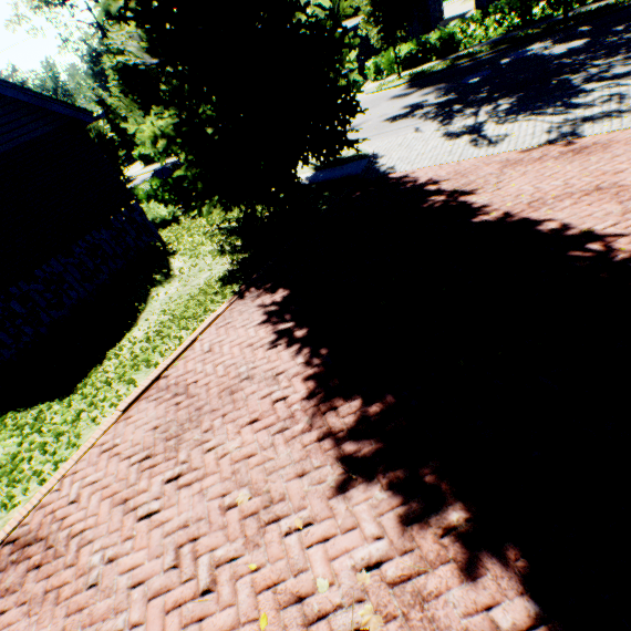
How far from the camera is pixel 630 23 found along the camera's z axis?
1342cm

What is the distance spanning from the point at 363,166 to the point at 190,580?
493 inches

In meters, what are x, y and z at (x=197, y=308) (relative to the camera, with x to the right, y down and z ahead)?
(-2.64, -0.16, 7.84)

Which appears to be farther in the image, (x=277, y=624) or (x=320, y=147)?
(x=320, y=147)

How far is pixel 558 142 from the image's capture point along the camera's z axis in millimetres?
8952

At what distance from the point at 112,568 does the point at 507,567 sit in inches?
142

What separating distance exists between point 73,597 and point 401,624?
125 inches

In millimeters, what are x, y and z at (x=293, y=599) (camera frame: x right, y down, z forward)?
(-174, 2220, 2743)

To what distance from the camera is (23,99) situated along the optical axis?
9.57 meters

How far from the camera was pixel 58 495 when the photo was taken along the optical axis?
4.54 metres

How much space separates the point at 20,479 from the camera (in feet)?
16.5

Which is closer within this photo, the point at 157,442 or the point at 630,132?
the point at 157,442

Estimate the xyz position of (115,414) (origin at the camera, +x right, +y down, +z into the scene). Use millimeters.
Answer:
(-3140, 1554, 5467)

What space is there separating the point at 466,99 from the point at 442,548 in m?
16.1

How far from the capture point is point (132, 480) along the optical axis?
4293mm

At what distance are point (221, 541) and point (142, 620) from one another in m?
0.85

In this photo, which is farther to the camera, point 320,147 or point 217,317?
point 320,147

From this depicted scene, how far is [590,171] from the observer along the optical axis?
704 cm

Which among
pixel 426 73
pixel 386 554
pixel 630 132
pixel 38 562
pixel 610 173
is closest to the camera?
pixel 386 554

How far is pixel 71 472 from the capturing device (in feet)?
15.7

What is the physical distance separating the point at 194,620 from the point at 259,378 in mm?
2733

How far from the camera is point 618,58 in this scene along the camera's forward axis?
11.4 metres

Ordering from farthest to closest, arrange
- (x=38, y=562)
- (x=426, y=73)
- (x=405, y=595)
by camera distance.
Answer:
1. (x=426, y=73)
2. (x=38, y=562)
3. (x=405, y=595)
